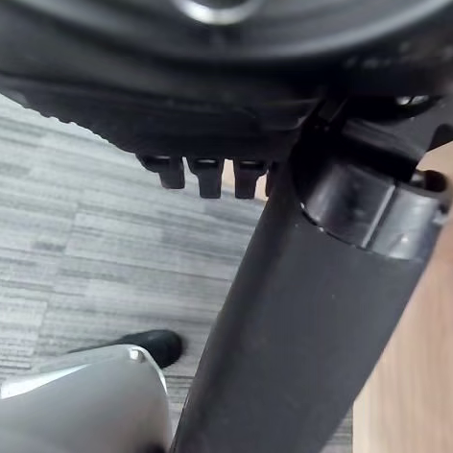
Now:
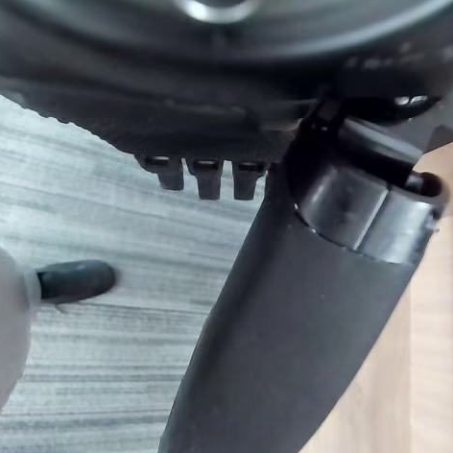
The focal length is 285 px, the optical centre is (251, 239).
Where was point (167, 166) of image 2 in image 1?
on the gripper
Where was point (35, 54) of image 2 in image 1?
on the gripper
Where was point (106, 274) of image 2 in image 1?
[173, 343]
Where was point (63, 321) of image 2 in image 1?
hidden
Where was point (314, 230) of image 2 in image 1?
moved
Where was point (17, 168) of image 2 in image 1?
[94, 242]
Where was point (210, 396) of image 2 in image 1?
on the gripper
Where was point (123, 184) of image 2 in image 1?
[188, 250]
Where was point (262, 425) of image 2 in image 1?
moved
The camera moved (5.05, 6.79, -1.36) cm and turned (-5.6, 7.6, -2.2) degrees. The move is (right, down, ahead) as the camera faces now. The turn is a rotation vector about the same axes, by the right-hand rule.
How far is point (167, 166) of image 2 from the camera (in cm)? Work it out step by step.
Same point in image 1: it moves with the camera, so can't triangulate
Estimated depth ≈ 11.7 cm
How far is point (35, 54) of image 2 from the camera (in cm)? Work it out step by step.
Same point in image 1: it moves with the camera, so can't triangulate
Estimated depth ≈ 3.8 cm
